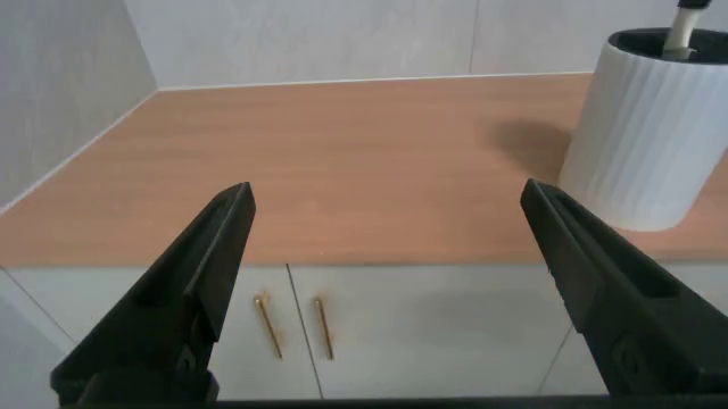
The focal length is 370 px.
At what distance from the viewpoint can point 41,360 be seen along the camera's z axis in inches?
23.56

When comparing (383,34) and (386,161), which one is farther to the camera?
(383,34)

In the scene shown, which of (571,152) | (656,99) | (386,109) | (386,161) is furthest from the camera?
(386,109)

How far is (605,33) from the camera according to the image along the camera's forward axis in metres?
0.838

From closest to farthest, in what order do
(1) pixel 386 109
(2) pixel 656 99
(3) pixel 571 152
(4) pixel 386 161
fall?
1. (2) pixel 656 99
2. (3) pixel 571 152
3. (4) pixel 386 161
4. (1) pixel 386 109

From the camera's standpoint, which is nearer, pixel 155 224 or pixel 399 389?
pixel 155 224

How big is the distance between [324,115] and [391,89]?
0.198 m

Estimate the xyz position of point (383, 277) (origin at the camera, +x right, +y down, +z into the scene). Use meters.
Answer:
(0.028, 0.089, 0.478)

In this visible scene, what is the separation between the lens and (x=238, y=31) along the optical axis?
0.852 meters

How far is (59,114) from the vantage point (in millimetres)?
666

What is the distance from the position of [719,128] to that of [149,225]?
2.229 ft

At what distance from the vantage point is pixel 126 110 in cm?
83.1

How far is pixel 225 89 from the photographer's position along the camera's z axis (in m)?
0.923

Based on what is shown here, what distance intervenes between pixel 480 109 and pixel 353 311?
48.4cm

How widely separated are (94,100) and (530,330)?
91.3 cm

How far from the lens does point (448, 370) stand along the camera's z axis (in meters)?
0.662

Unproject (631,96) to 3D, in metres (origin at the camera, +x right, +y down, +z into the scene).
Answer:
(0.283, -0.118, 0.385)

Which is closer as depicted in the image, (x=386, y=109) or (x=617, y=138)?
(x=617, y=138)

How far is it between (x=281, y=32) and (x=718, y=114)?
79.2 cm

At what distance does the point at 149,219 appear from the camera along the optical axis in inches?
20.46

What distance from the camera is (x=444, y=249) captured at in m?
0.443

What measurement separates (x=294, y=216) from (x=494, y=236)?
0.858ft

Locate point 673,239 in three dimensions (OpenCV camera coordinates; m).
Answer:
(0.378, 0.037, 0.443)
